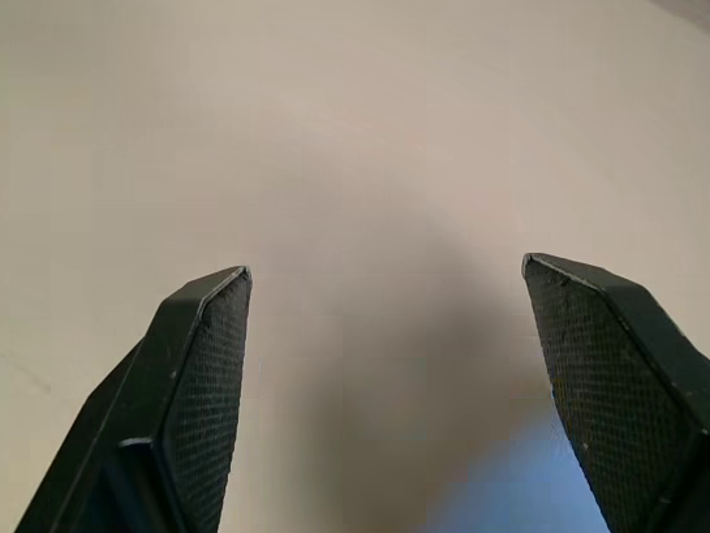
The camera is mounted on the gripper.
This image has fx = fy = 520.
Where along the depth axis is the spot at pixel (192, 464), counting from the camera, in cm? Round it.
7
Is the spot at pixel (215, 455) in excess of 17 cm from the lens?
no
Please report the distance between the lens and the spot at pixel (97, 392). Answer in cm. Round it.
6
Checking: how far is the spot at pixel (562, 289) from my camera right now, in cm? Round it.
9
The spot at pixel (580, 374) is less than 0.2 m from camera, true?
yes
